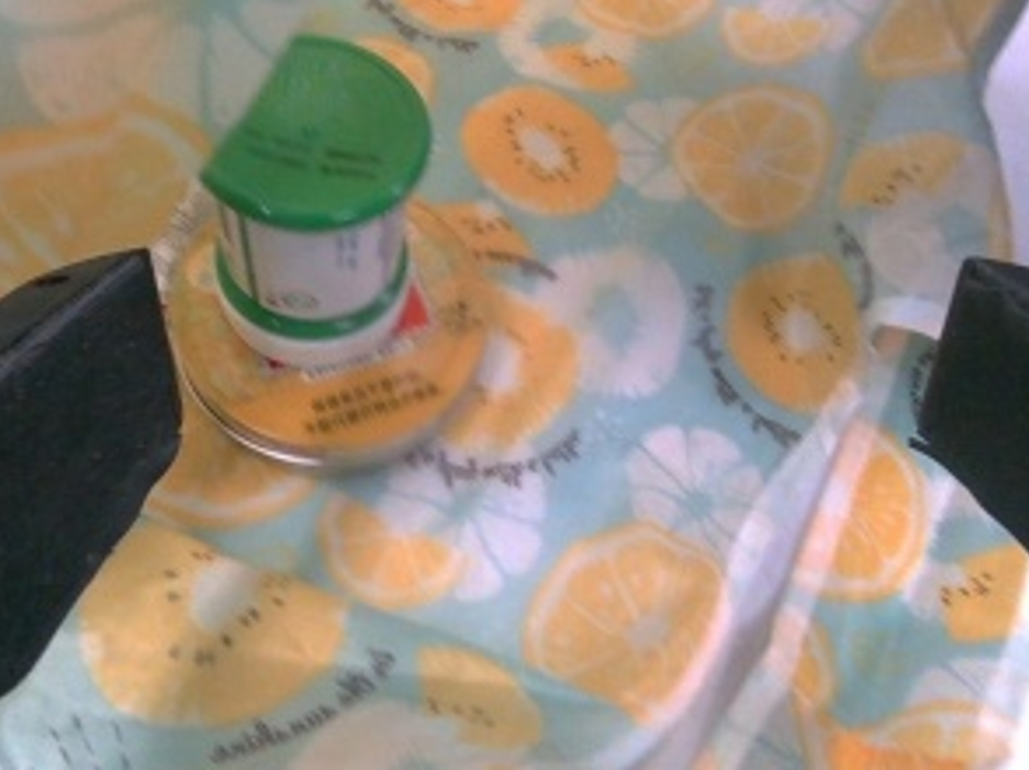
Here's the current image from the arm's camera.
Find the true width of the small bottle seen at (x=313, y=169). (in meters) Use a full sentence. The breadth of the small bottle seen at (x=313, y=169) is about 0.031m.
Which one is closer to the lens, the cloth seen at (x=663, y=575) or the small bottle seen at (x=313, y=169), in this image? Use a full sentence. Between the cloth seen at (x=663, y=575) and the small bottle seen at (x=313, y=169), the one that comes first in depth is the small bottle.
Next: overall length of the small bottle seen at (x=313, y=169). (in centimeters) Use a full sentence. The longest side of the small bottle seen at (x=313, y=169) is approximately 6.3cm.
